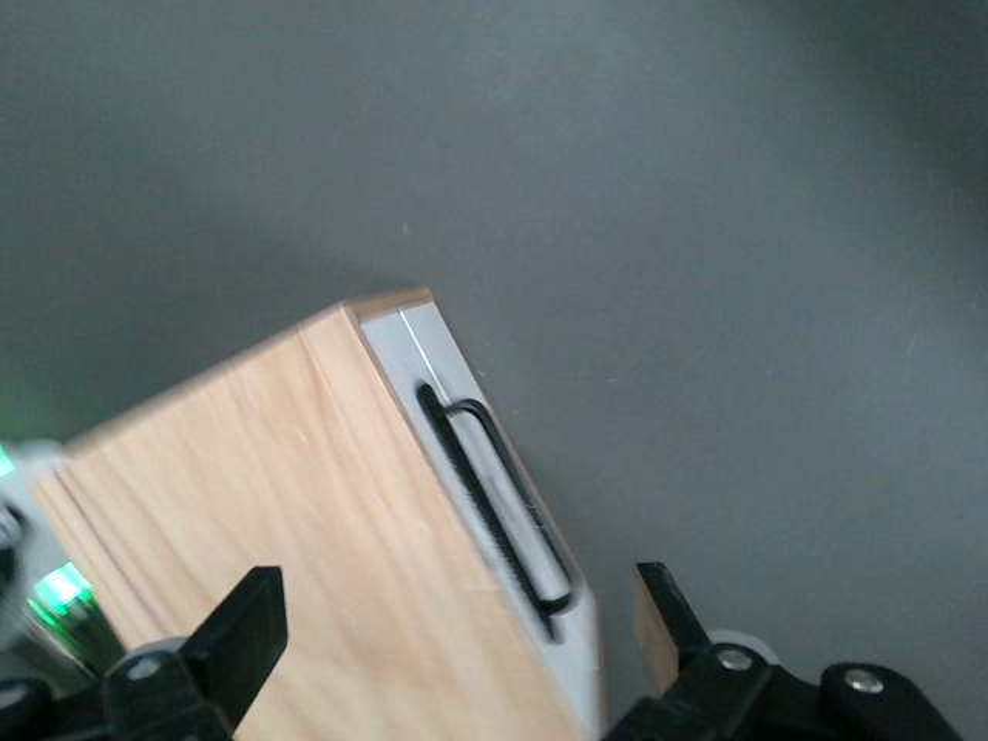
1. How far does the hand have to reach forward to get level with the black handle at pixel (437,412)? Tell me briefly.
235mm or so.
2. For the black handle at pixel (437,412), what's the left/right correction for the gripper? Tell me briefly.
I'd say 31mm left.
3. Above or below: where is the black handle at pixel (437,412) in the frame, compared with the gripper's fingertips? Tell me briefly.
In the frame, the black handle at pixel (437,412) is above the gripper's fingertips.
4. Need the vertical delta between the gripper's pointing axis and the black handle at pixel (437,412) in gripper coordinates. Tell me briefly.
Roughly 18mm up.
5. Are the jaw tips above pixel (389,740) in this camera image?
Yes.
